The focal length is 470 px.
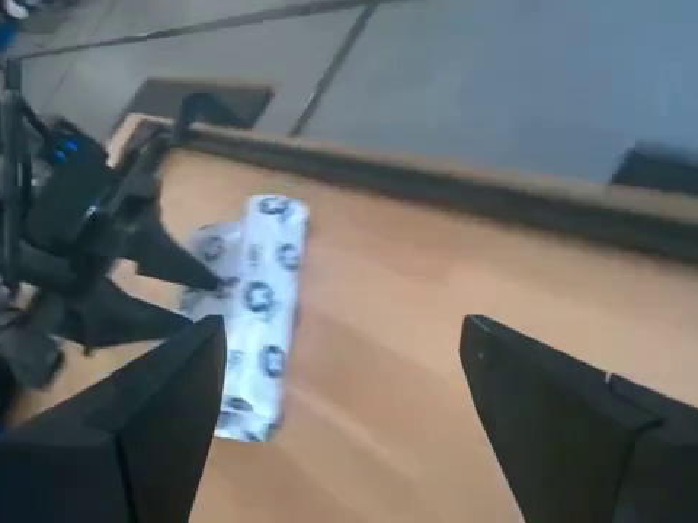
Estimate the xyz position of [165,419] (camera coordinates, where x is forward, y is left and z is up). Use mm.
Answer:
(68, 28, -24)

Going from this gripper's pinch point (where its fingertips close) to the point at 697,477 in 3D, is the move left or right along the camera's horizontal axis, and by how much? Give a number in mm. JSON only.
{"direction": "right", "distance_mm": 36}

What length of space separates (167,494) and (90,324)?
11.28 inches

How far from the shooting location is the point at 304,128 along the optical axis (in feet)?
6.004

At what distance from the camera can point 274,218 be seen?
37.4cm

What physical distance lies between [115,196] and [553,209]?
30.3 centimetres

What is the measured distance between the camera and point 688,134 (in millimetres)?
1123

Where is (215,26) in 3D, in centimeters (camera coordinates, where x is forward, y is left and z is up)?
(272.3, 78.8, 138.9)

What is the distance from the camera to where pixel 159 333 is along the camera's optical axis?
13.43 inches

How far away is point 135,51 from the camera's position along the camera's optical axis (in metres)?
3.256

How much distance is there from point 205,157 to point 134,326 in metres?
0.253

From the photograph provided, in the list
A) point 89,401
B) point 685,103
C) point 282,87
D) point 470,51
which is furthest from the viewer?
point 282,87

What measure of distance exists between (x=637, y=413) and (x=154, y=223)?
366 mm

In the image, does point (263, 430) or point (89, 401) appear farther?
point (263, 430)

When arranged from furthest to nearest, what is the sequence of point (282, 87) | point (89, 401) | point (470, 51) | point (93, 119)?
1. point (93, 119)
2. point (282, 87)
3. point (470, 51)
4. point (89, 401)

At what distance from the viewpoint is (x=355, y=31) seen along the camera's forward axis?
1.975 m

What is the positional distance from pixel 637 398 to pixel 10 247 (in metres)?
0.344

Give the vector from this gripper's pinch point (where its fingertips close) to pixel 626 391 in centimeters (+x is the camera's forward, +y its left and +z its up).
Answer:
(-3.8, -3.9, -0.1)

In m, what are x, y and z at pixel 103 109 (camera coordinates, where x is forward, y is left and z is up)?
(3.019, 1.641, 1.018)

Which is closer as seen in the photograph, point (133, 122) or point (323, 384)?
point (323, 384)

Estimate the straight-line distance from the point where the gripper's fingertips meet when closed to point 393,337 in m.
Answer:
0.199

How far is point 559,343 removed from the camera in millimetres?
254

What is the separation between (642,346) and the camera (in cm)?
23.5

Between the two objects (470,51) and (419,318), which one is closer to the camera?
(419,318)

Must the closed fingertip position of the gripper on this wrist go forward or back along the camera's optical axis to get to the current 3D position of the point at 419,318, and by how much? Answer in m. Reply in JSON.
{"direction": "forward", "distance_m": 0.191}

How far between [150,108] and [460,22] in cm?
185.2

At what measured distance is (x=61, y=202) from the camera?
30.6cm
